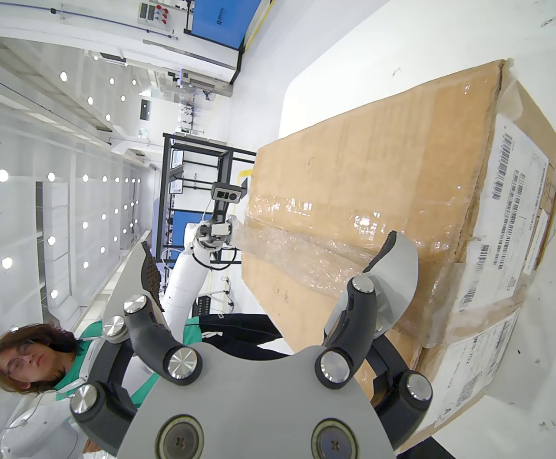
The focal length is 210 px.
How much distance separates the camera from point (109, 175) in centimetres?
534.7

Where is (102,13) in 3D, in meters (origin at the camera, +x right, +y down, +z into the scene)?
(-2.288, -3.075, 2.706)

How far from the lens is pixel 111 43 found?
9.682 ft

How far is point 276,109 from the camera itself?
7.782 feet

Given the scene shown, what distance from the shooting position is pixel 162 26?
3218 millimetres

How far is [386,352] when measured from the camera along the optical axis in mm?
77

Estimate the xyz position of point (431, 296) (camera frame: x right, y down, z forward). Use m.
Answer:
(0.089, 0.038, 0.104)

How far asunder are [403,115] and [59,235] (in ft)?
19.01

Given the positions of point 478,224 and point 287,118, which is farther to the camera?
point 287,118

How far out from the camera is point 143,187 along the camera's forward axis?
5687 millimetres

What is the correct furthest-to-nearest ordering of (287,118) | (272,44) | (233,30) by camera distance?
(233,30)
(272,44)
(287,118)

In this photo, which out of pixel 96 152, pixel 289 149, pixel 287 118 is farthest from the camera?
pixel 96 152

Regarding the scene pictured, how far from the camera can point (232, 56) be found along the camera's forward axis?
3903mm

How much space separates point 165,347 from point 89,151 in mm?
6386

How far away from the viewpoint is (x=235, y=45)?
12.342 ft

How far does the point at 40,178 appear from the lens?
11.757ft

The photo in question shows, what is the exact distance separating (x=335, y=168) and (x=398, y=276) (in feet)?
0.40

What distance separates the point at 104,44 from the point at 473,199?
4668 mm

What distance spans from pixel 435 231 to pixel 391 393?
0.270 feet

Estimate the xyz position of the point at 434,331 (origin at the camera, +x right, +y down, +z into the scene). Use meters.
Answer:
(0.092, 0.057, 0.104)

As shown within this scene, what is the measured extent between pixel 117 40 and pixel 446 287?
15.113 feet

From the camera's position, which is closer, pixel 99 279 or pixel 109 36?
pixel 109 36
